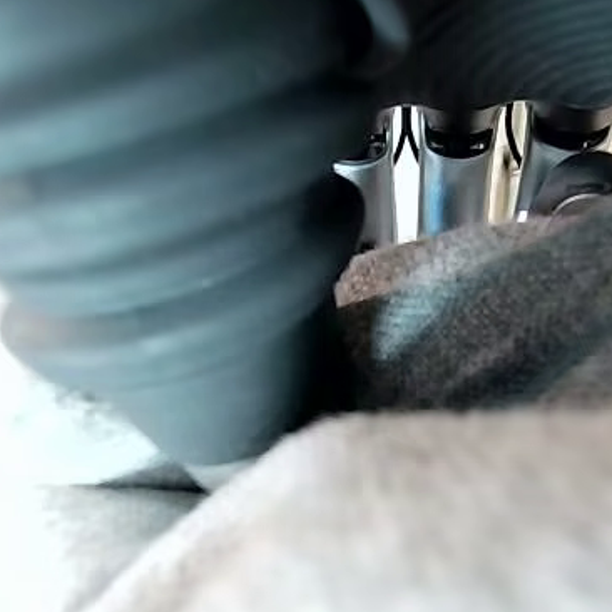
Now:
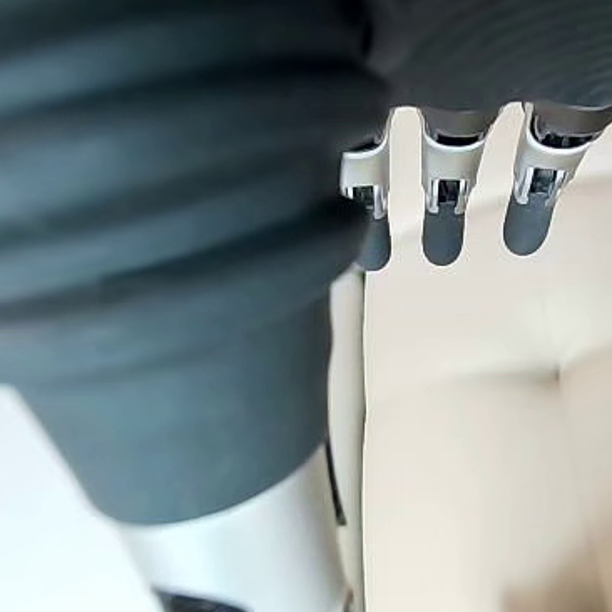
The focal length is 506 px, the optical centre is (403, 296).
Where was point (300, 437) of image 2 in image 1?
on the gripper
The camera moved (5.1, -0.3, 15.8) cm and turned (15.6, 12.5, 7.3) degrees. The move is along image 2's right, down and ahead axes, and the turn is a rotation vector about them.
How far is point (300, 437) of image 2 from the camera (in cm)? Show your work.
Match in image 1: it moves with the camera, so can't triangulate
Estimated depth ≈ 6.3 cm
